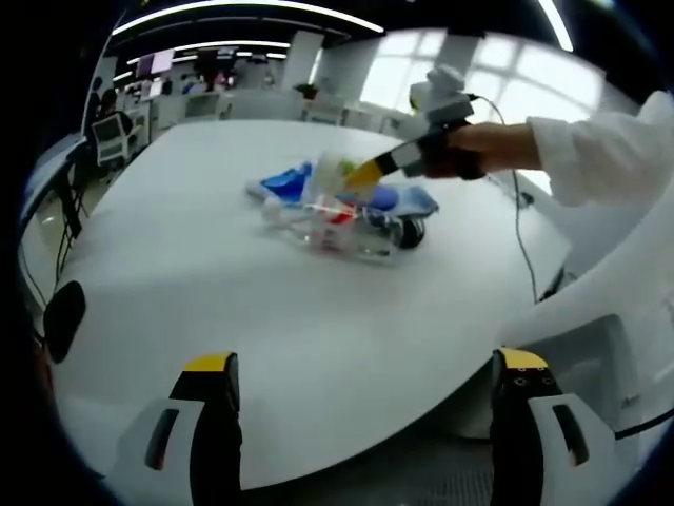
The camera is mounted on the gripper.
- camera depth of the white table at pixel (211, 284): 7.6 in
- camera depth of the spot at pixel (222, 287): 7.7 in
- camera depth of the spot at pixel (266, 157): 18.6 in
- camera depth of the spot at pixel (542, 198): 64.8 in
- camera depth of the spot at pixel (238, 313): 7.1 in
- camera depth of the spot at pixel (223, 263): 8.5 in
